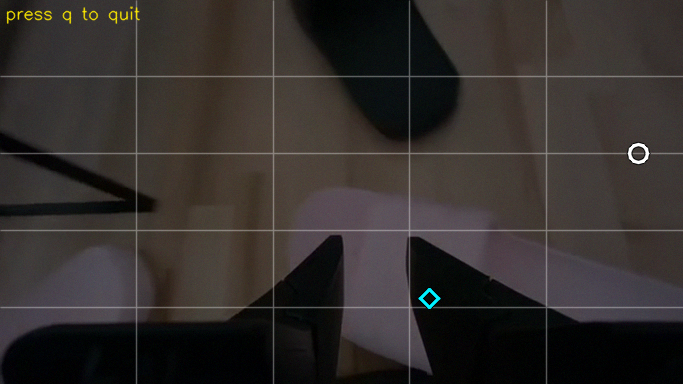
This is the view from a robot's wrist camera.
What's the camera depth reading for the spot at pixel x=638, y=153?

Seen from the camera, the spot at pixel x=638, y=153 lies at a depth of 24.4 cm.

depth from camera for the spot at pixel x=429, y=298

Seen from the camera, the spot at pixel x=429, y=298 lies at a depth of 8.3 cm.

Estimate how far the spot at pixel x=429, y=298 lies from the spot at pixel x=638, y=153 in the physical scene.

The actual distance between the spot at pixel x=638, y=153 and the spot at pixel x=429, y=298 is close to 25.5 cm.

